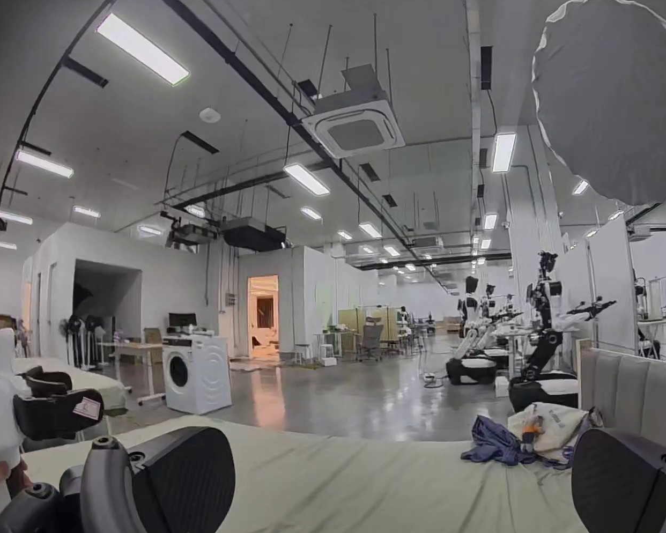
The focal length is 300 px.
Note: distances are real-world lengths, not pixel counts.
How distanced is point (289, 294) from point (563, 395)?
6784 millimetres

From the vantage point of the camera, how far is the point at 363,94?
3.222m

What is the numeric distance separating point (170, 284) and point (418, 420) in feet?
23.144

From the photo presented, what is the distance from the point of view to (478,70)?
335.7 centimetres

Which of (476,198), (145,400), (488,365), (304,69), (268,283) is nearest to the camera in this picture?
(145,400)

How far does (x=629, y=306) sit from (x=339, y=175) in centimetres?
489.8

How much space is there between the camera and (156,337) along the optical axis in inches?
262.84

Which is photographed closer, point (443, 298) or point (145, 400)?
point (145, 400)

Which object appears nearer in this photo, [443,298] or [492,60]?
[492,60]

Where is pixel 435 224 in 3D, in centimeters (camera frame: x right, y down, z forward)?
(275.1, -117.8, 792.0)

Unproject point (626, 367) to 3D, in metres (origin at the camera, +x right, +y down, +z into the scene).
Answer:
(0.788, 0.272, 0.527)

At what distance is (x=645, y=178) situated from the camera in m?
0.654

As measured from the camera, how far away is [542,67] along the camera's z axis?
2.956 feet

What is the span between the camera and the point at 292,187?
815.3 cm

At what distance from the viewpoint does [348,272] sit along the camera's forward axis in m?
8.328

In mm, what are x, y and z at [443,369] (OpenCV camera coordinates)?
(1902, 1820, 4919)

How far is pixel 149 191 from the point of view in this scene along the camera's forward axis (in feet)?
23.646

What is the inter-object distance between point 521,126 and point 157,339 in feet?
32.411

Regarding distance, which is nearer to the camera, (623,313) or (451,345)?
(623,313)

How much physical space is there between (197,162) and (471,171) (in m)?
6.837

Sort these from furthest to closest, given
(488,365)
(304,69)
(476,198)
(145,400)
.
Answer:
(476,198)
(304,69)
(488,365)
(145,400)

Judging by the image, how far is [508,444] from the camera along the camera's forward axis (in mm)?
807

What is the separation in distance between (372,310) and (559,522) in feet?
23.952
